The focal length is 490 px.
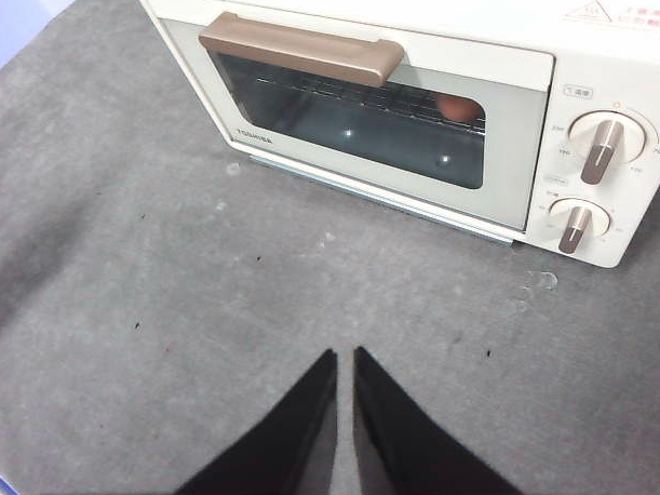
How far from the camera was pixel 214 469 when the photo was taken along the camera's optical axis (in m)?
0.072

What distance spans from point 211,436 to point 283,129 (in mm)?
287

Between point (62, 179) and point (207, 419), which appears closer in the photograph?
point (207, 419)

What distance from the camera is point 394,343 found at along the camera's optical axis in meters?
0.377

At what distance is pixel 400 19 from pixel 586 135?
0.116 meters

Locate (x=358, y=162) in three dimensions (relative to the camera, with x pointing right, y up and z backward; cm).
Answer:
(2.4, 7.1, -40.8)

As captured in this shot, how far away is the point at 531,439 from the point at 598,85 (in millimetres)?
225

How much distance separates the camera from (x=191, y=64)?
41.9 centimetres

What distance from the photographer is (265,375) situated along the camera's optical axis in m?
0.390

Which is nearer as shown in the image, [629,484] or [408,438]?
[408,438]

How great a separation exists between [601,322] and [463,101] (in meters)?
0.191

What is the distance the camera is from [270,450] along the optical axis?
0.076 m

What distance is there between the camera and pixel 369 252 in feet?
1.392

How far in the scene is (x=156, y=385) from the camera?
40.8cm

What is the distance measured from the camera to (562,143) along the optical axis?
0.880ft

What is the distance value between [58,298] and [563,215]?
45.0 centimetres

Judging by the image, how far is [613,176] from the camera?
0.881 ft

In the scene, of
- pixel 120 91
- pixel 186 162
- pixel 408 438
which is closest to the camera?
pixel 408 438

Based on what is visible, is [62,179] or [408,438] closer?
[408,438]

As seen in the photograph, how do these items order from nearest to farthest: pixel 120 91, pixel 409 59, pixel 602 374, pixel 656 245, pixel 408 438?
pixel 408 438 < pixel 409 59 < pixel 602 374 < pixel 656 245 < pixel 120 91

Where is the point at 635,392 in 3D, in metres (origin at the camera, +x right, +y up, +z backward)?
(0.203, -0.097, -0.321)

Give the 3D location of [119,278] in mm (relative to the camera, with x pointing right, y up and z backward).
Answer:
(-202, -30, -475)

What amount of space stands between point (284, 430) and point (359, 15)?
251 mm
